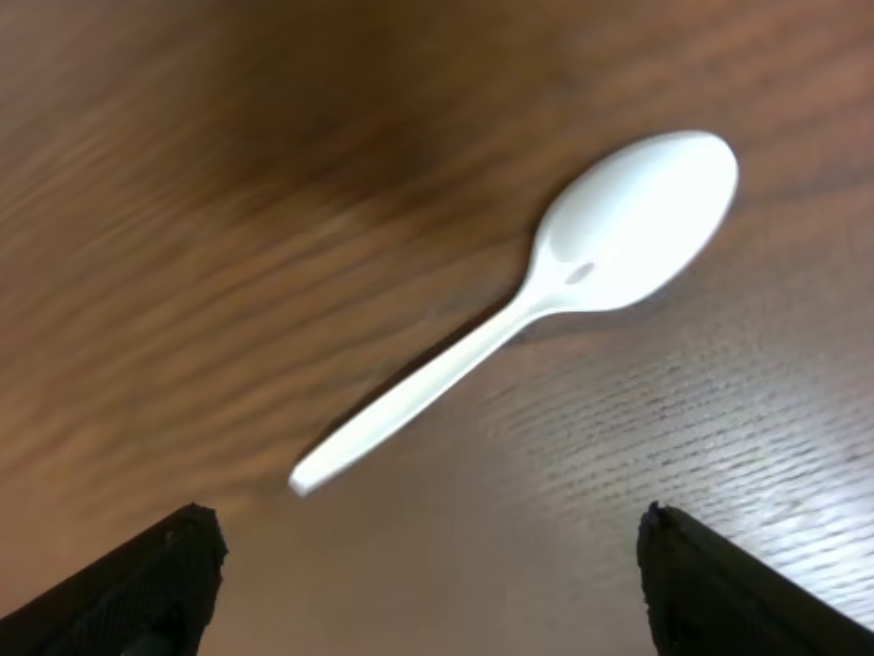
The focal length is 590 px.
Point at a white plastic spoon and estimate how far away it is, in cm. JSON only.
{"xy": [634, 217], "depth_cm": 16.1}
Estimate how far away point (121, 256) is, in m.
0.200
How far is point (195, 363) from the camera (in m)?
0.204
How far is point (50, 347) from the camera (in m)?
0.214
